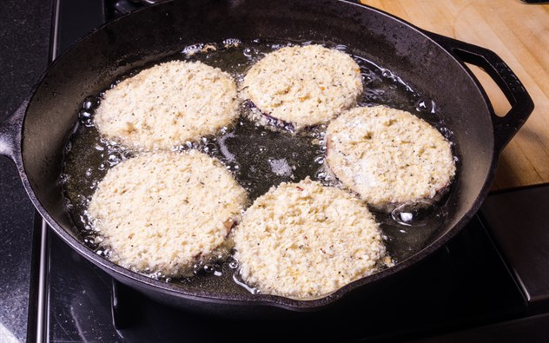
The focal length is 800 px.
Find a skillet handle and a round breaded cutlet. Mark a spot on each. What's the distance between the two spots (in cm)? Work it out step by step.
Skillet handle: pixel (500, 80), depth ≈ 52.5 cm
Round breaded cutlet: pixel (166, 211), depth ≈ 50.9 cm
Difference in the image plane ≈ 23.4 cm
Depth difference = 52.5 - 50.9 = 1.6 cm
Straight-line distance = sqrt(difference in the image plane^2 + depth difference^2) = sqrt(23.4^2 + 1.6^2) = 23.5 cm
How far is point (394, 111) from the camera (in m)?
0.570
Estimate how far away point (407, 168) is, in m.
0.535
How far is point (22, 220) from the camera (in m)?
0.581
